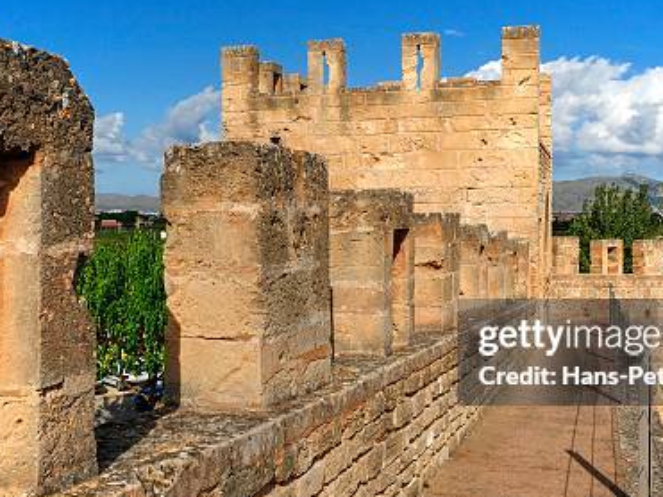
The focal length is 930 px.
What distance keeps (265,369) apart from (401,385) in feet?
7.67

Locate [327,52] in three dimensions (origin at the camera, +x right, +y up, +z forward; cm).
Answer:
(-6, 321, 1512)

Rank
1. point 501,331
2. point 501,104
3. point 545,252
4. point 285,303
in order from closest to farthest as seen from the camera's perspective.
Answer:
point 285,303 < point 501,331 < point 501,104 < point 545,252

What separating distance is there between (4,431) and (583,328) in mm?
15765

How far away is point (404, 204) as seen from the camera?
7.06 meters

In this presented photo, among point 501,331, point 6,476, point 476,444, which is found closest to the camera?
point 6,476

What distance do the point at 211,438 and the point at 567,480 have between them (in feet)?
16.1

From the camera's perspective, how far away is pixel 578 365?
46.7ft

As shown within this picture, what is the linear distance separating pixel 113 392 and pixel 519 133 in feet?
23.3

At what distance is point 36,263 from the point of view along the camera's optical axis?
3.04 metres

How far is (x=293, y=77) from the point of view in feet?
51.7

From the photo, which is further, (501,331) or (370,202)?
(501,331)

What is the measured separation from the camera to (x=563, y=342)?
17180mm

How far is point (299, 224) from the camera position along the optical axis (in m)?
4.94

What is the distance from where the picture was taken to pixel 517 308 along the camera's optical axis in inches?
565

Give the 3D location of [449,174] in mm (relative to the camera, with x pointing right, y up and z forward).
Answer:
(1874, 1178, 14618)

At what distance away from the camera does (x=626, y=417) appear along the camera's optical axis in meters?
10.7

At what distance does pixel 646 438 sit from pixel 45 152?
5621 mm

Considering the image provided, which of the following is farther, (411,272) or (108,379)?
(108,379)

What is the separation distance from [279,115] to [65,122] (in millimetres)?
12512

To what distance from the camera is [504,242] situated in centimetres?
1285

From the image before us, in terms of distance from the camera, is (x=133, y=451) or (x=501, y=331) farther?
(x=501, y=331)

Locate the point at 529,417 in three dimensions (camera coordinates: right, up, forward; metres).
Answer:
(2.36, -2.01, 10.97)
